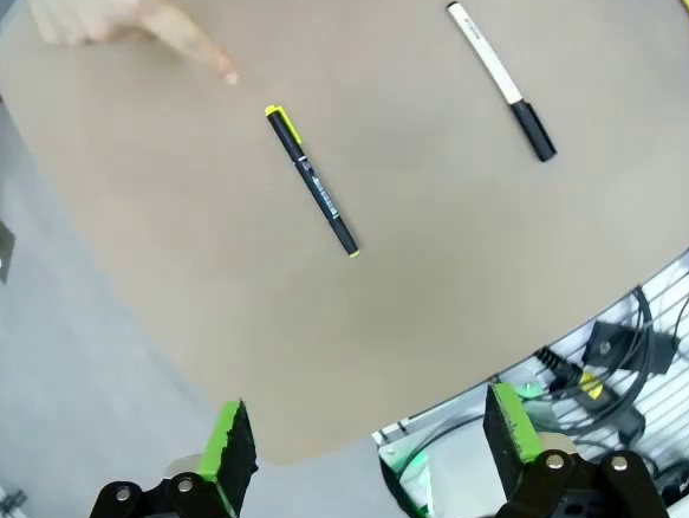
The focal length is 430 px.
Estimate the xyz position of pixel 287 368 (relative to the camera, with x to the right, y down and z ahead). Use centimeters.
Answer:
(-5.2, 10.0, 38.3)

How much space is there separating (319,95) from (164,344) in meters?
0.278

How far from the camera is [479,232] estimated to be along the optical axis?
12.75 inches

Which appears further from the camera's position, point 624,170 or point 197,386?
point 197,386

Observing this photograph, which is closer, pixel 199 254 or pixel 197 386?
pixel 199 254

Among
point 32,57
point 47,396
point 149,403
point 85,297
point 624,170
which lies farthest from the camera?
point 47,396

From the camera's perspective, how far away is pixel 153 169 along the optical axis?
346 mm

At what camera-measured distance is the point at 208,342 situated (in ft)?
1.271

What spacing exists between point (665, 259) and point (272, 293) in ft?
1.158

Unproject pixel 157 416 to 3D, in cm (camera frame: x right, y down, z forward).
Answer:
(-77.4, 65.1, 157.5)

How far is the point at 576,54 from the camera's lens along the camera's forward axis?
27.2 cm

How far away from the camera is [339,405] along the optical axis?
1.267ft

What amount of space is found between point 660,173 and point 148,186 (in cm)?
44.4

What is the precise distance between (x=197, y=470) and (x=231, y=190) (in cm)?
27.2

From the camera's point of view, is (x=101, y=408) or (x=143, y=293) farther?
(x=101, y=408)

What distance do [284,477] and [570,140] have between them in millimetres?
1715

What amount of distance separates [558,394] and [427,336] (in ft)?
0.846

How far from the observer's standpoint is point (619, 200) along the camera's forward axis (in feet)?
0.978

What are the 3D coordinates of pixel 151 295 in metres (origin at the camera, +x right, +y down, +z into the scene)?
(-0.185, 0.034, 0.382)

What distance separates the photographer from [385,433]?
1.833 feet

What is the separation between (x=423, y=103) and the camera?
0.302 m

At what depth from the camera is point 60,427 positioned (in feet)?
5.638

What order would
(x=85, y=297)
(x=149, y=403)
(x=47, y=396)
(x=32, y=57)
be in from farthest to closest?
(x=47, y=396) > (x=149, y=403) > (x=85, y=297) > (x=32, y=57)
